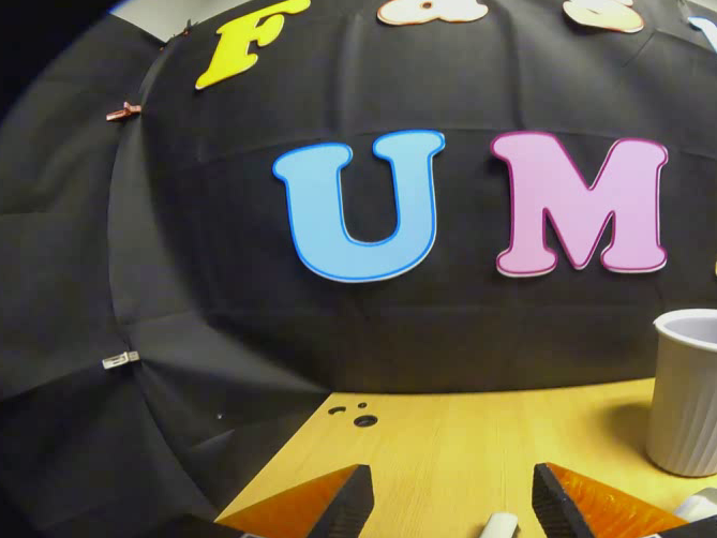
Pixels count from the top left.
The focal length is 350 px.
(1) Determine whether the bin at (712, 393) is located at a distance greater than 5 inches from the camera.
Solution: yes
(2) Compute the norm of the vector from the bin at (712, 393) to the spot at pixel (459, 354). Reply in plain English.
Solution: Best guess: 18.2 inches.
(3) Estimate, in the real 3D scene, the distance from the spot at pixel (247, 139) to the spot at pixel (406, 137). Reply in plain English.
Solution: Looks like 12.6 inches.
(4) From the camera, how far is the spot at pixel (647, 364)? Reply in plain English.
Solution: Approximately 19.9 inches.
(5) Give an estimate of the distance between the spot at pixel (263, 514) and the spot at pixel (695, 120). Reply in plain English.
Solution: That's roughly 34.3 inches.
